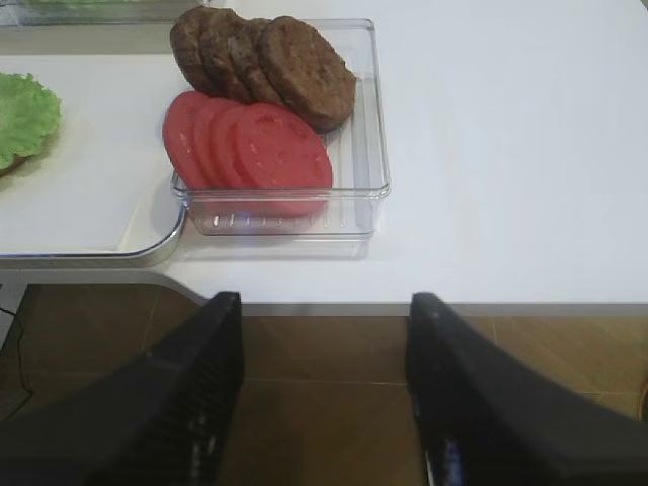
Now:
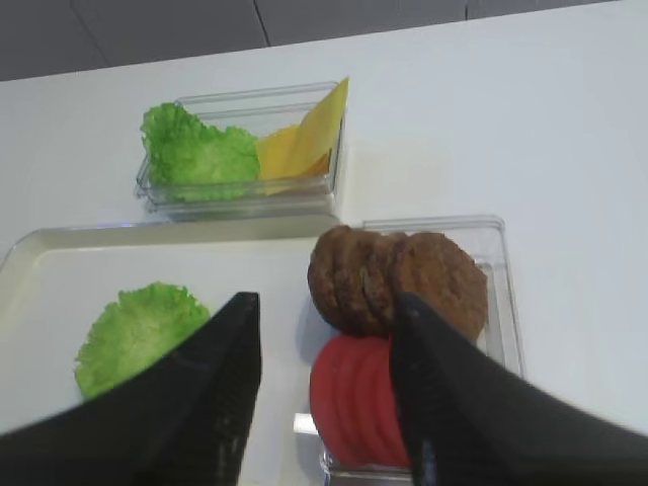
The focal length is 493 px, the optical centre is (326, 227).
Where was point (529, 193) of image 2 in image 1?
[400, 32]
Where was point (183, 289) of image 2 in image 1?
[28, 77]
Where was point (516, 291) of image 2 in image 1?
[382, 99]
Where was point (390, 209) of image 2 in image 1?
hidden
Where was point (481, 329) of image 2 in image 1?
[347, 116]
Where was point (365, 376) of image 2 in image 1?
[225, 122]
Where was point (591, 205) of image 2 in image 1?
[453, 42]
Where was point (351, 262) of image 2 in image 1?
[219, 27]
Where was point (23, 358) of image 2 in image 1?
out of view
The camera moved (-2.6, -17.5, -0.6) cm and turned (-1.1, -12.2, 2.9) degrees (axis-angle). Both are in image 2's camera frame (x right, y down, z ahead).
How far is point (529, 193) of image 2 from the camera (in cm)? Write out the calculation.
In image 1: (400, 32)
Lens distortion: small
Corrected for the turn = (400, 32) rotated by (1.1, 12.2, -2.9) degrees = (503, 3)
Shift in y = 3 − 193 = -190 px
Pixels from centre = 3 − 227 = -224 px
Depth = (focal length × move down − pixels from centre × move ahead) ÷ shift = (493 × (-17.5) − (-224) × (-0.6)) ÷ (-190) = (-8627.5 − 134.4) ÷ (-190) = -8761.9 ÷ (-190) = 46.1 cm
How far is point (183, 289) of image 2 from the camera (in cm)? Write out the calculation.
In image 1: (28, 77)
Lens distortion: small
Corrected for the turn = (28, 77) rotated by (1.1, 12.2, -2.9) degrees = (149, 93)
Shift in y = 93 − 289 = -196 px
Pixels from centre = 93 − 227 = -134 px
Depth = (focal length × move down − pixels from centre × move ahead) ÷ shift = (493 × (-17.5) − (-134) × (-0.6)) ÷ (-196) = (-8627.5 − 80.4) ÷ (-196) = -8707.9 ÷ (-196) = 44.4 cm
